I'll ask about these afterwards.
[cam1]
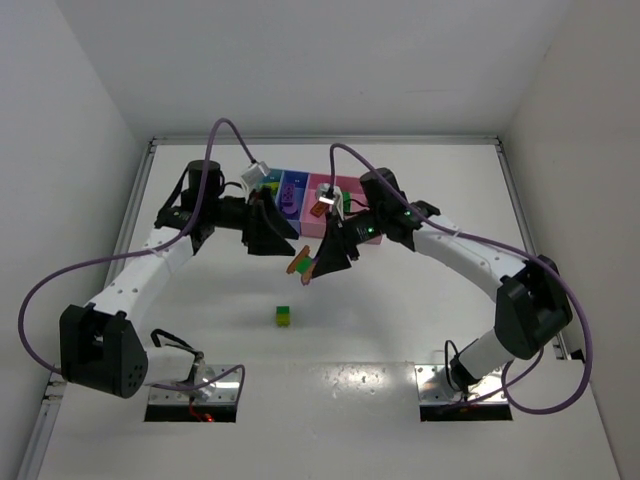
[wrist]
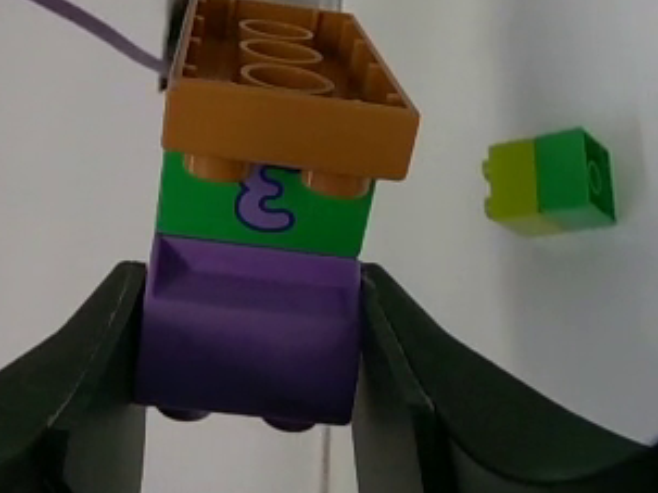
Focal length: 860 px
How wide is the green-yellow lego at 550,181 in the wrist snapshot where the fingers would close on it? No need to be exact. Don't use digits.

Five centimetres.

